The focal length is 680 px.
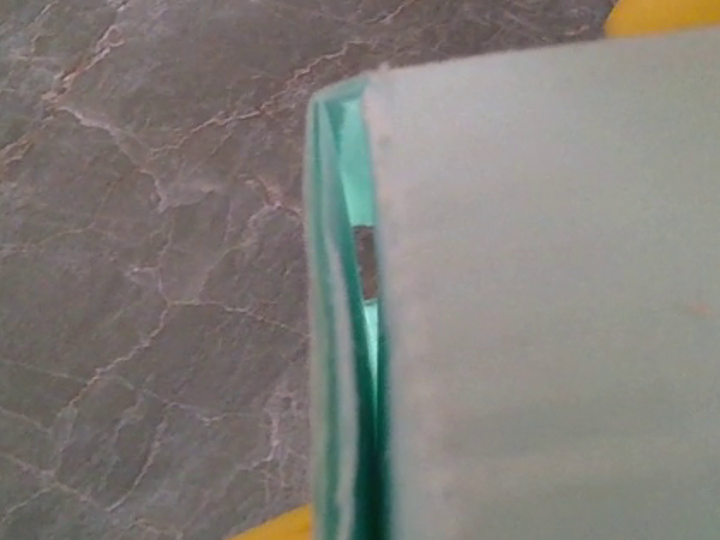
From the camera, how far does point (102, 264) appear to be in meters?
0.147

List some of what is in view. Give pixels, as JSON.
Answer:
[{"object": "folded card layers", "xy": [357, 431]}]

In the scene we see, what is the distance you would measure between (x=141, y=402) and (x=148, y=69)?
0.084m

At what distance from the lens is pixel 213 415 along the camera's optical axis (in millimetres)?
134

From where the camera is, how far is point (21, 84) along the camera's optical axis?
0.546 feet

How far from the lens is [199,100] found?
165 millimetres

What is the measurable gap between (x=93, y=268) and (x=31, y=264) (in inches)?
0.53

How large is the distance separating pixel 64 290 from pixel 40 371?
1.8 centimetres

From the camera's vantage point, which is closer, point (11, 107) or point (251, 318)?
point (251, 318)

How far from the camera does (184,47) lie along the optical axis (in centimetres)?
17.2

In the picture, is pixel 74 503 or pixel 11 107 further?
pixel 11 107

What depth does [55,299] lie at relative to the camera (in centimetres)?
14.4

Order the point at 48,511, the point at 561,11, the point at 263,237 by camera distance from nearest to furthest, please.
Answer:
the point at 48,511 → the point at 263,237 → the point at 561,11

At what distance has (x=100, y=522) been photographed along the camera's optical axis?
0.414ft

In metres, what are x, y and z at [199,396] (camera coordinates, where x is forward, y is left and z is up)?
(0.136, 0.032, -0.025)

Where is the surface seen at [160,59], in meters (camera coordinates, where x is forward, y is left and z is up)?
(0.170, 0.050, 0.053)

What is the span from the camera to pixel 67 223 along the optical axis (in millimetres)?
151

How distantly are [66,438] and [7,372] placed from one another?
0.019 m
